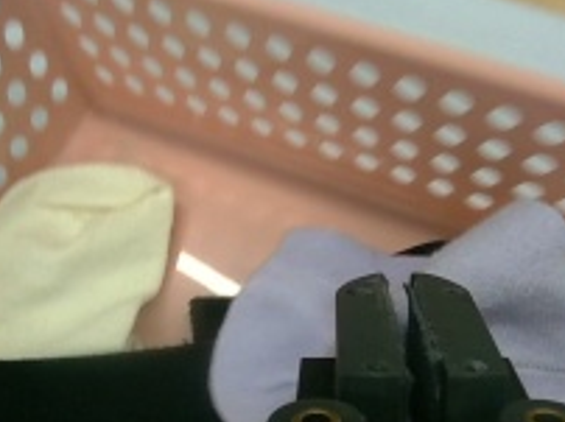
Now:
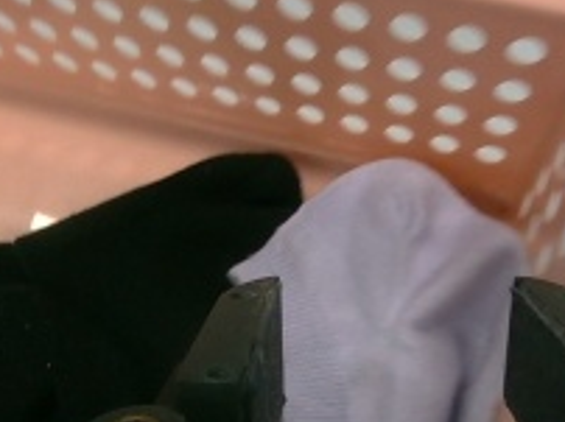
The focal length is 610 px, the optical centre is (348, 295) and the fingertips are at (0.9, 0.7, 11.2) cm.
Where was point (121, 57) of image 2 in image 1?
[317, 130]
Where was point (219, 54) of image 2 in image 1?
[420, 145]
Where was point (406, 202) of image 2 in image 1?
out of view
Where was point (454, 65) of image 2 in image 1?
out of view
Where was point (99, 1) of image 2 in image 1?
[319, 87]
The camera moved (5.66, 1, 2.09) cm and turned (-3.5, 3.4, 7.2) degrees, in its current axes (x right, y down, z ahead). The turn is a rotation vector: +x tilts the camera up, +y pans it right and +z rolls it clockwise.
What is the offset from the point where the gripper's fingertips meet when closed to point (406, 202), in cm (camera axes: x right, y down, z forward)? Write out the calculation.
Same point in image 1: out of view, so can't triangulate
Depth ≈ 18.0 cm
Right of the camera = (x - centre x) · depth / focal length = (406 - 348) · 18.0 / 610 = 1.7 cm
Down from the camera = (y - centre y) · depth / focal length = (202 - 295) · 18.0 / 610 = -2.7 cm
From the fingertips = (right, down, depth) - fingertips = (1.7, -2.7, 18.0) - (0.9, 0.7, 11.2) = (0.8, -3.4, 6.8) cm
Is that point where the fingertips would close? no
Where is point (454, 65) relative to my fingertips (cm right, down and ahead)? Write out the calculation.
Same point in image 1: out of view, so can't triangulate
Depth ≈ 16.2 cm
Right of the camera = (x - centre x) · depth / focal length = (454 - 348) · 16.2 / 610 = 2.8 cm
Down from the camera = (y - centre y) · depth / focal length = (65 - 295) · 16.2 / 610 = -6.1 cm
From the fingertips = (right, down, depth) - fingertips = (2.8, -6.1, 16.2) - (0.9, 0.7, 11.2) = (1.9, -6.8, 5.0) cm
Is that point where the fingertips would close? no
